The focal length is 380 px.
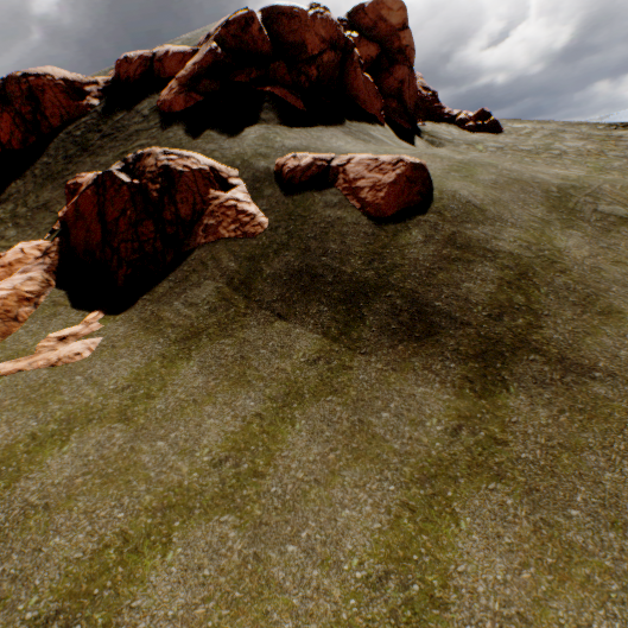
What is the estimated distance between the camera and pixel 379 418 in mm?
7309

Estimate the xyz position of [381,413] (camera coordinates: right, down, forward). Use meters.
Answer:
(1.30, 1.95, 7.39)

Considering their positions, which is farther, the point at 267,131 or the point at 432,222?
the point at 267,131

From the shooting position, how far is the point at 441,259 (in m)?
10.1

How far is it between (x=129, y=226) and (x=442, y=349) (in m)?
9.54

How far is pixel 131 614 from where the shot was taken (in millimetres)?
4495

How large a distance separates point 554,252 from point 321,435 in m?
8.33

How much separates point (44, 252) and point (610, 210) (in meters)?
18.7

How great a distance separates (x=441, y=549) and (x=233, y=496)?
3.22 metres

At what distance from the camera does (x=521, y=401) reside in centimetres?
746

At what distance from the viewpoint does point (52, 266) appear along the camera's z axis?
38.6 ft

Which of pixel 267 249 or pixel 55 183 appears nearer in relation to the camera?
pixel 267 249

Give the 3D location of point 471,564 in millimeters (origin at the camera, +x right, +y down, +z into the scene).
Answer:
(2181, 3490, 5259)

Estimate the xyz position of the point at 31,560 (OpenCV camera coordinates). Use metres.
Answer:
(-4.04, 3.53, 5.03)

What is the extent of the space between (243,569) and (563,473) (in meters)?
5.30

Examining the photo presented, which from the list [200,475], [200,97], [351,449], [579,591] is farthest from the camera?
[200,97]

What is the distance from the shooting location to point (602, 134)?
27.7m

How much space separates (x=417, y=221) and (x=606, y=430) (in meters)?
6.58

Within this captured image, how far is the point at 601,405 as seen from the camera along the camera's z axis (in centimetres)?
728

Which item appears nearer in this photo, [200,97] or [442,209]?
[442,209]

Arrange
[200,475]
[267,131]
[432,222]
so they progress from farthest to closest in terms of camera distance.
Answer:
[267,131] → [432,222] → [200,475]

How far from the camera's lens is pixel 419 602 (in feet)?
15.8

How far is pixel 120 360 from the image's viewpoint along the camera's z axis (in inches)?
349
